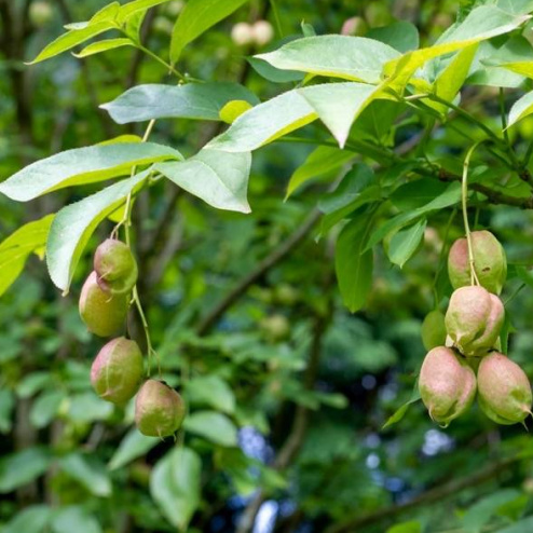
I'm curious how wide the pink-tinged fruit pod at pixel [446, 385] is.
about 0.8 in
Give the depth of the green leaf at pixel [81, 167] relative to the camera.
about 24.1 in
